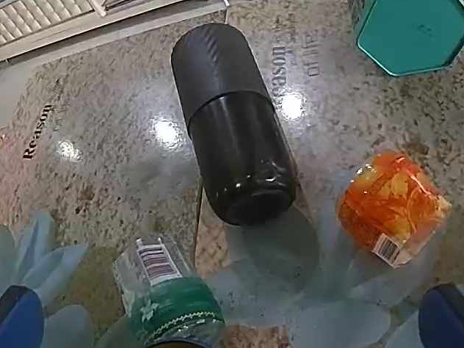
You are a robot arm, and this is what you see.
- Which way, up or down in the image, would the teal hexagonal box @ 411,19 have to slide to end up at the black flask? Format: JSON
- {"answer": "down"}
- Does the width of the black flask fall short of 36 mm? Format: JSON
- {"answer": false}
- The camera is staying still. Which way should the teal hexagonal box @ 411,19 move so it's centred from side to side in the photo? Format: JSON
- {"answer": "left"}
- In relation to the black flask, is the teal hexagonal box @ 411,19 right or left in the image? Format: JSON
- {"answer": "right"}
